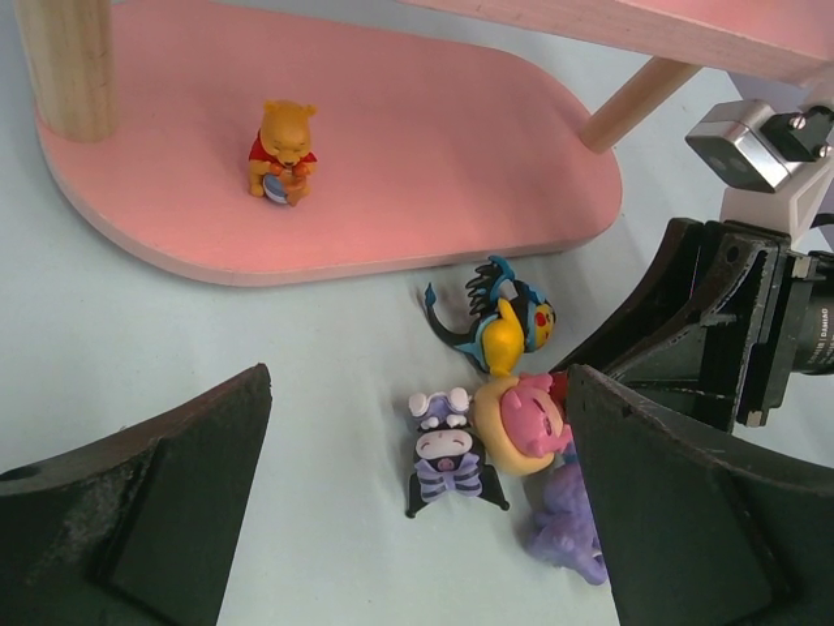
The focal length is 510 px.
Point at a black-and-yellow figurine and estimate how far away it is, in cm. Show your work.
Location: (508, 329)
Edges: (453, 347), (520, 280)
Apparent size = √((520 - 453)² + (347 - 280)²) = 95 px
Actual size ≈ 5.7 cm
Depth = focal length · actual size / apparent size = 510 · 5.7 / 95 = 30.6 cm
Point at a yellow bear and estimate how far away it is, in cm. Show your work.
Location: (279, 153)
Edges: (272, 199), (297, 103)
Apparent size = √((297 - 272)² + (199 - 103)²) = 99 px
Actual size ≈ 4.7 cm
Depth = focal length · actual size / apparent size = 510 · 4.7 / 99 = 24.2 cm
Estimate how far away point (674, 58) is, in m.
0.198
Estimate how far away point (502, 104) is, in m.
0.382
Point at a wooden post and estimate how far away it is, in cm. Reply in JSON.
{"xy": [65, 33], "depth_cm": 18.1}
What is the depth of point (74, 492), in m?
0.067
